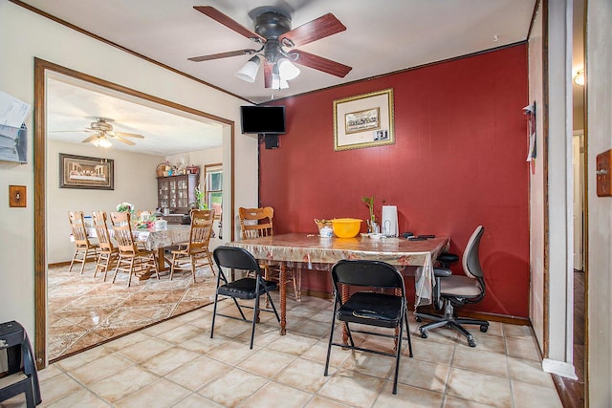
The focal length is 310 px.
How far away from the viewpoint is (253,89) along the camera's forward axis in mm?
3846

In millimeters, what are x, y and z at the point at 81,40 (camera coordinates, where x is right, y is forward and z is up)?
(-1804, 2529, 1315)

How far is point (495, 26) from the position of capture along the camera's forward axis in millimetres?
2564

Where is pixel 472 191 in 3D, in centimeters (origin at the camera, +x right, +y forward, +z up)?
(161, 303, 12)

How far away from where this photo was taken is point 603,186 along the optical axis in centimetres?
103

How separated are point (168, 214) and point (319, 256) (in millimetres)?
6212

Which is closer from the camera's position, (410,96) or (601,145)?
(601,145)

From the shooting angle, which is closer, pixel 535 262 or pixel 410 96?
pixel 535 262

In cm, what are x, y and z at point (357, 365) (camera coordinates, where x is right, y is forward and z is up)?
(36, 221, -114)

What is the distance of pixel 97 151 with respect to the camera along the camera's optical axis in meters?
6.82

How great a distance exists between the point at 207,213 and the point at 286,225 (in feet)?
4.72

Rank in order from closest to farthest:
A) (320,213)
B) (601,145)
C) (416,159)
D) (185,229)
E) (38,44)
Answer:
(601,145)
(38,44)
(416,159)
(320,213)
(185,229)

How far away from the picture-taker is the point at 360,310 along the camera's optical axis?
79.5 inches

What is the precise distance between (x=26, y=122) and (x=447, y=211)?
11.7 feet

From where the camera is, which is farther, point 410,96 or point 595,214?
point 410,96

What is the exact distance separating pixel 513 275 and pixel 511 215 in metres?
0.55

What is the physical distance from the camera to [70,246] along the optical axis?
6.27 m

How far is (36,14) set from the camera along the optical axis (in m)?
2.27

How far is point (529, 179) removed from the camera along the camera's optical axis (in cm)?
278

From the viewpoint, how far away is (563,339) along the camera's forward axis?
6.59ft

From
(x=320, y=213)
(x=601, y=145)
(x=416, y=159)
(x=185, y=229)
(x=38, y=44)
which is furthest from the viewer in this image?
(x=185, y=229)

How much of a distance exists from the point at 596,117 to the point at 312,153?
10.0 ft

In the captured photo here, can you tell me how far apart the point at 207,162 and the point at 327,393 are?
6.34 m
